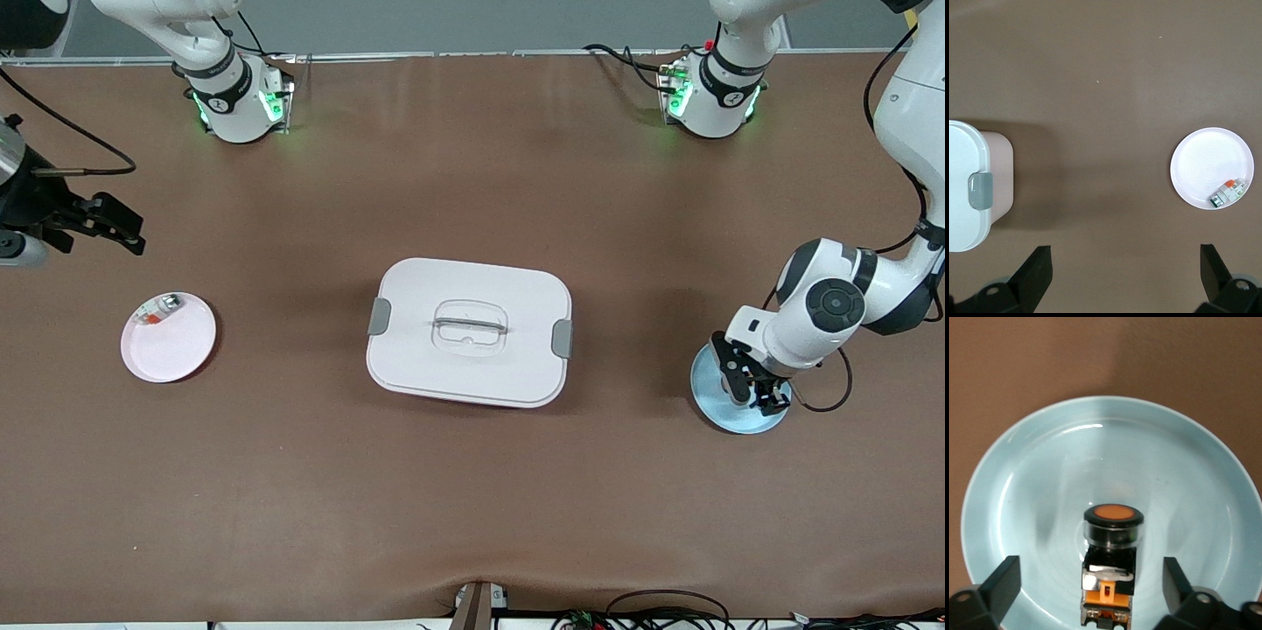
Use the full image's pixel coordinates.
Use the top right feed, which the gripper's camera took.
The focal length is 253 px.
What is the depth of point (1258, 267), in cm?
59.5
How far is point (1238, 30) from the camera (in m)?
0.54
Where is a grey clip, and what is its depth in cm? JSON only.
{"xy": [979, 191], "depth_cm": 43.3}
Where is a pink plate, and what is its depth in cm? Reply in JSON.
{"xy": [1206, 163], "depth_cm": 57.0}
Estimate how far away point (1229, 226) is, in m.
0.59
